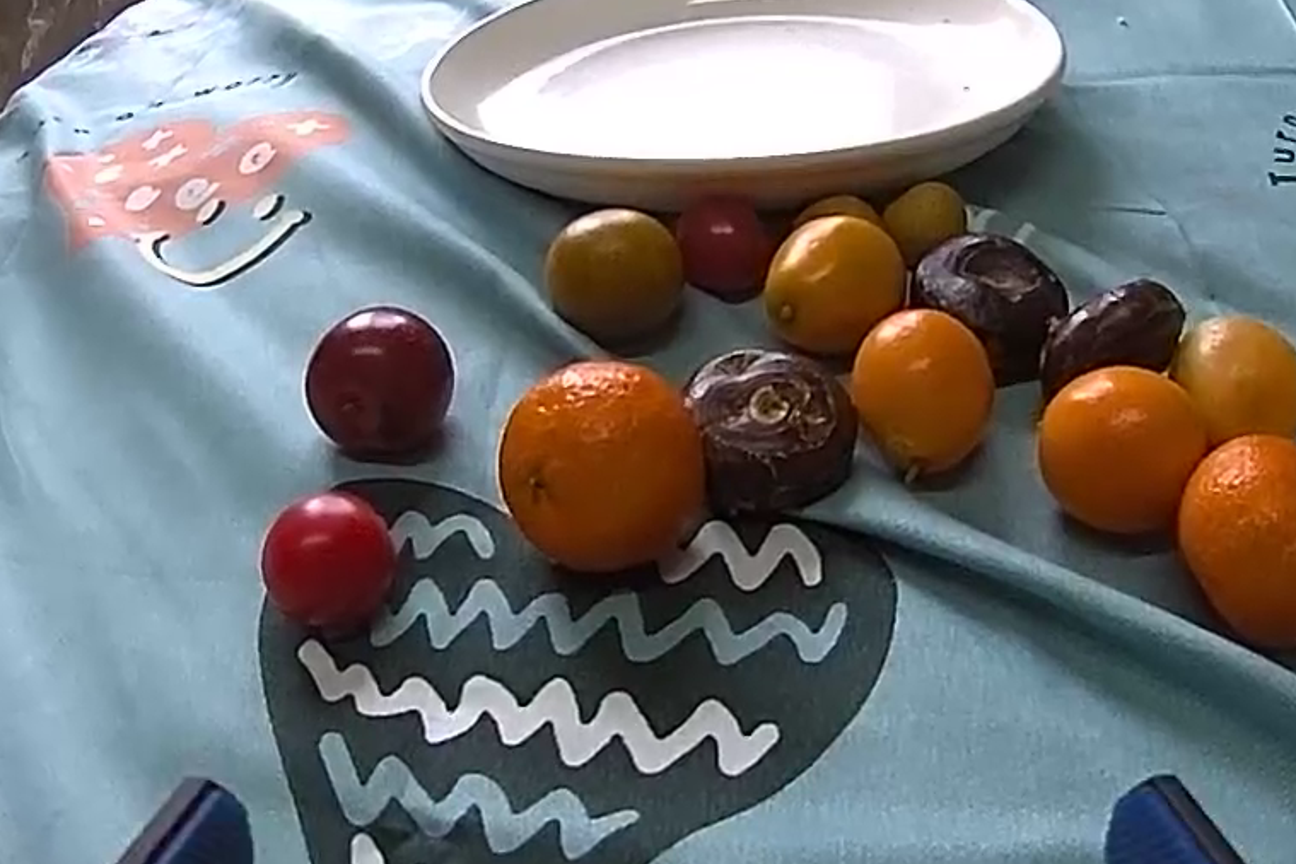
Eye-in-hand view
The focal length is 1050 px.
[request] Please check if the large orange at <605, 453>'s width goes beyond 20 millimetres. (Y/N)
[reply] Y.
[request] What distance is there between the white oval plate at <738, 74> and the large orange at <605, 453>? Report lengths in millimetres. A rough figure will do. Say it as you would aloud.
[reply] Two hundred seventy-four millimetres.
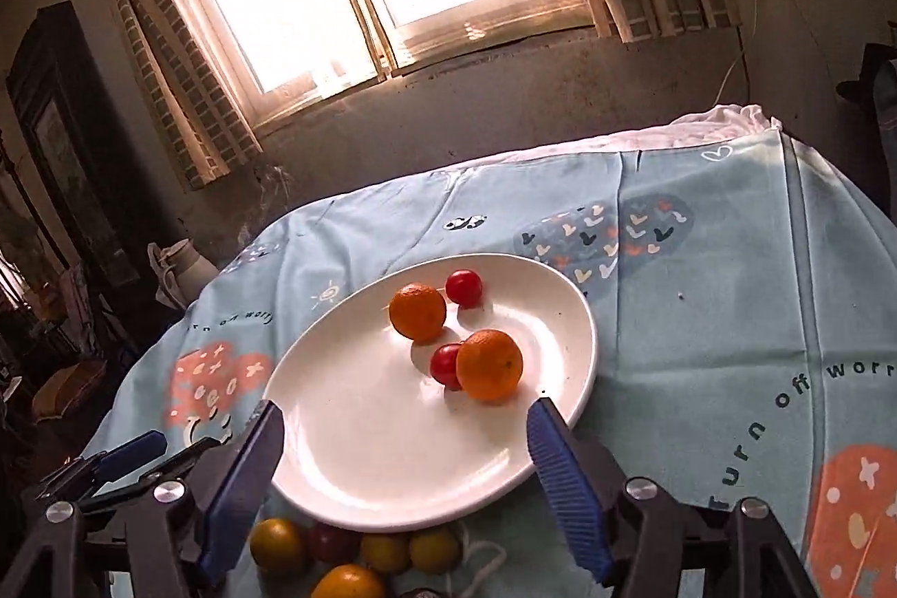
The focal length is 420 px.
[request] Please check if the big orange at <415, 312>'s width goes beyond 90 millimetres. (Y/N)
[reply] N.
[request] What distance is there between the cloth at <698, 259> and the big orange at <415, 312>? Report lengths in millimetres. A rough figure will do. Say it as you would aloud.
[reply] Two hundred thirty-two millimetres.
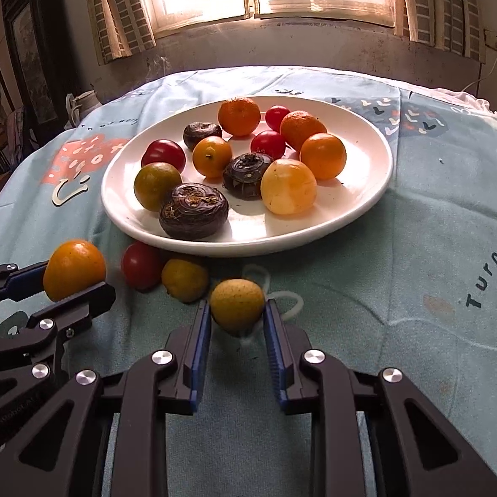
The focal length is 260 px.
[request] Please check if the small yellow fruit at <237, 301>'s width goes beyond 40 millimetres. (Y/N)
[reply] N.
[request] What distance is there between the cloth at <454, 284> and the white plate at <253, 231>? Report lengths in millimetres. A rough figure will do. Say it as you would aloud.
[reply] One hundred forty-one millimetres.
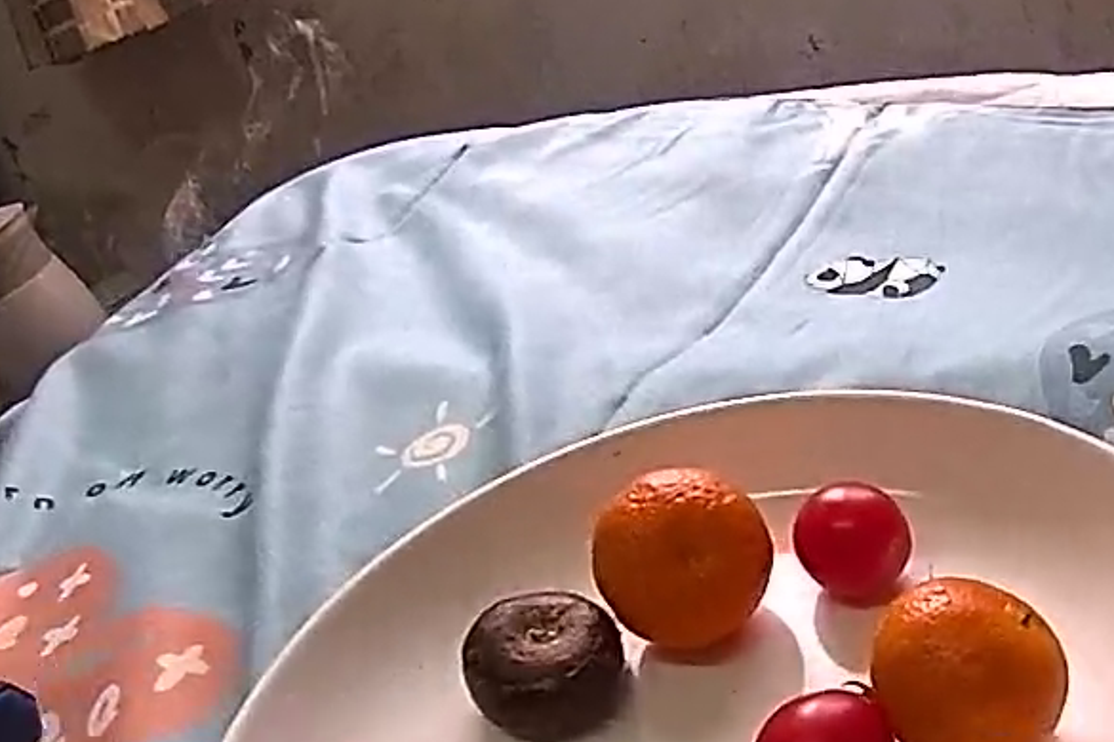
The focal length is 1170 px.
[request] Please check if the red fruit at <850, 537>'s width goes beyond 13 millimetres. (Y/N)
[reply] Y.
